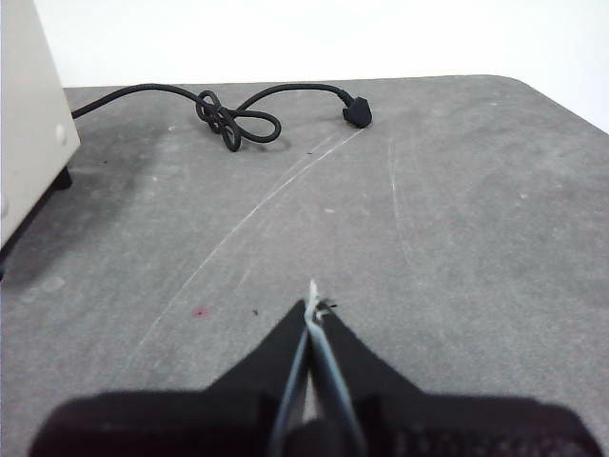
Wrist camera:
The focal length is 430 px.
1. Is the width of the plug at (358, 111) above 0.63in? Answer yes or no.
yes
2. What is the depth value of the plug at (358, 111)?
536mm
